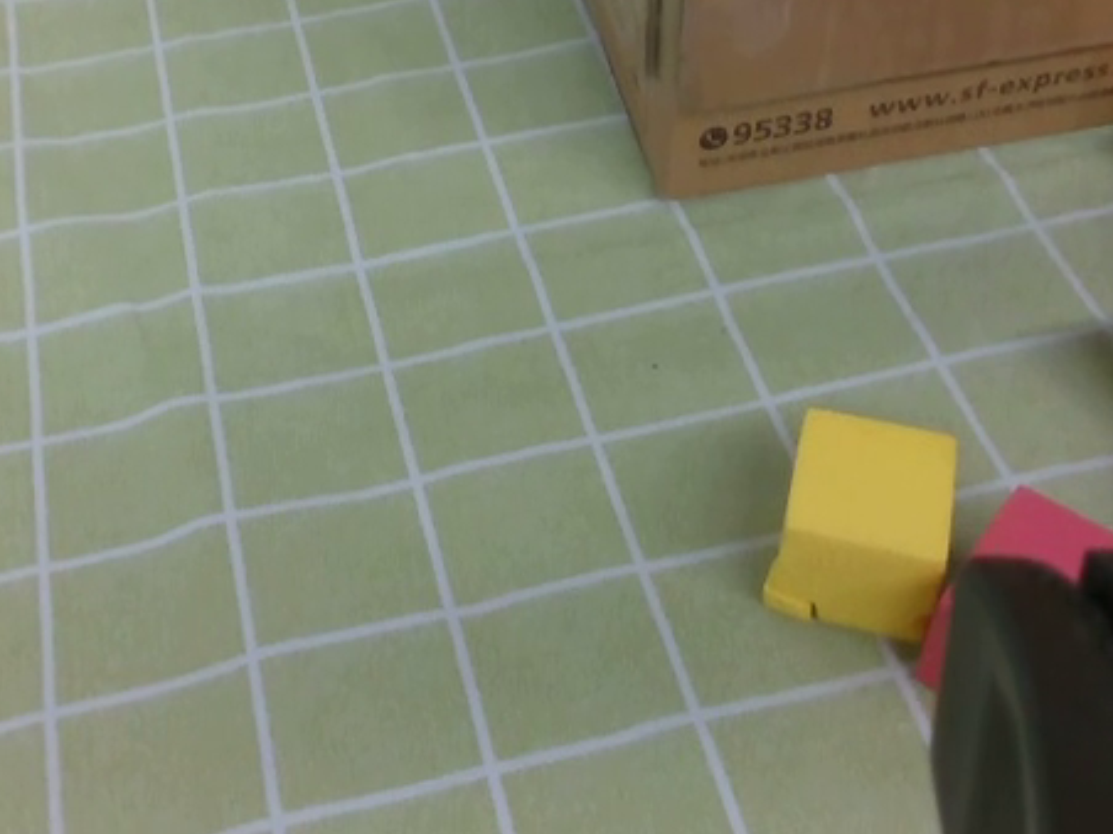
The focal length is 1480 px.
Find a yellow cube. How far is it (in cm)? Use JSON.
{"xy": [863, 552], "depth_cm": 34.7}
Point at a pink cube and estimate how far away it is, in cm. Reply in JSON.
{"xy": [1032, 527], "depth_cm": 34.4}
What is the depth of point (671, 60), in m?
0.427
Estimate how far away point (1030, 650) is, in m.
0.094
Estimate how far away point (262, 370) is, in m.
0.436
